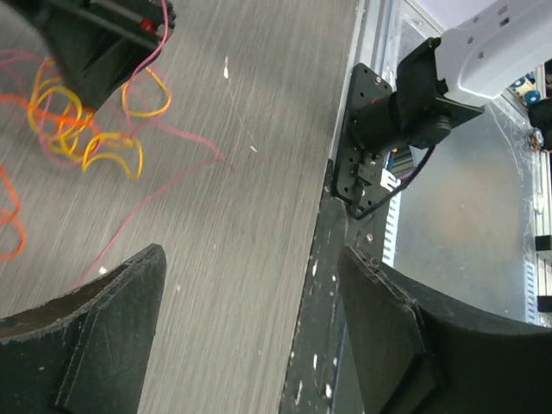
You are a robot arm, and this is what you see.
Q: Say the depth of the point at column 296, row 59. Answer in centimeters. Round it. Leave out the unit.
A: 45
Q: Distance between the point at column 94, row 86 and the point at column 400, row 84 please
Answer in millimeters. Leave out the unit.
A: 296
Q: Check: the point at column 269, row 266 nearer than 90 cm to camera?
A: yep
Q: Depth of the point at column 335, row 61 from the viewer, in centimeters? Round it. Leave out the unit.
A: 49
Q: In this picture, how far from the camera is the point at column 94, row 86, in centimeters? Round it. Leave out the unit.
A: 24
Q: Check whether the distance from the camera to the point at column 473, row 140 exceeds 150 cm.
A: nope
